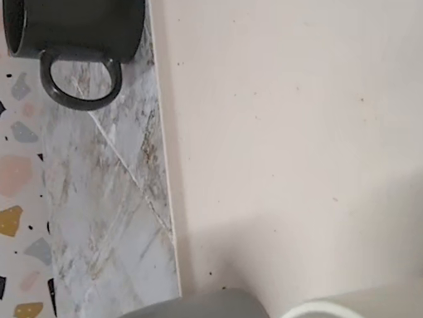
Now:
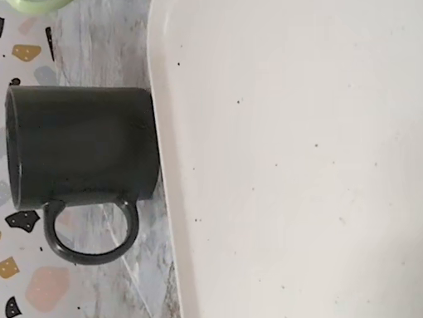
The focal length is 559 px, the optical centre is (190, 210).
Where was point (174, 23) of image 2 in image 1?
out of view
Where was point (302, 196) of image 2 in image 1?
[275, 15]
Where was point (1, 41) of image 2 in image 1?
out of view
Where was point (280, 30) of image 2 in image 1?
out of view
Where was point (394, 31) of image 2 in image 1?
out of view
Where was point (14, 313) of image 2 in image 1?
out of view
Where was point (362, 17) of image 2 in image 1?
out of view
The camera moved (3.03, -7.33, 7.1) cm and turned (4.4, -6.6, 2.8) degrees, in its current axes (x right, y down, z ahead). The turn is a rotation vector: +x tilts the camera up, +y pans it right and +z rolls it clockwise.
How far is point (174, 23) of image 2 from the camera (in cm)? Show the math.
Match in image 1: out of view, so can't triangulate
Depth ≈ 34.7 cm
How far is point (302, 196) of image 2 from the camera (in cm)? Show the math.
Match in image 1: (275, 15)
Lens distortion: small, but non-square pixels can throw off triangulation
Depth ≈ 23.2 cm
